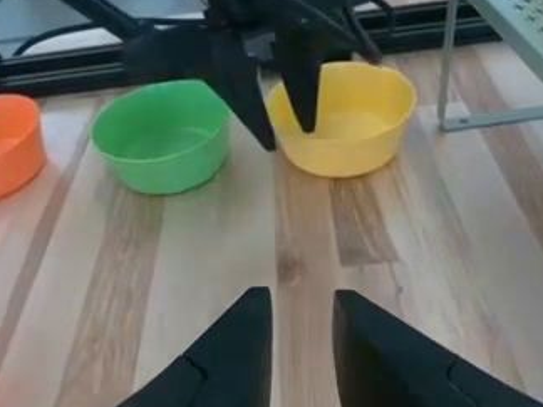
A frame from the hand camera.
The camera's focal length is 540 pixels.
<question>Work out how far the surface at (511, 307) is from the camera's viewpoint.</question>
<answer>13.0 inches</answer>
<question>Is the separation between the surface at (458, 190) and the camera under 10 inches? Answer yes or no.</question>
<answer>no</answer>
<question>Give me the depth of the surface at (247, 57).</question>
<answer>13.6 inches</answer>
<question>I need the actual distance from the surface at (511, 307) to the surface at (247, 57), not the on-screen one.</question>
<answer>8.8 inches</answer>
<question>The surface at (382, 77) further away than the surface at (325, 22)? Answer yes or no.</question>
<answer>yes</answer>
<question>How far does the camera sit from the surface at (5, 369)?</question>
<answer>13.2 inches</answer>
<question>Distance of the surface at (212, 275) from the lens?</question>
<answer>14.8 inches</answer>
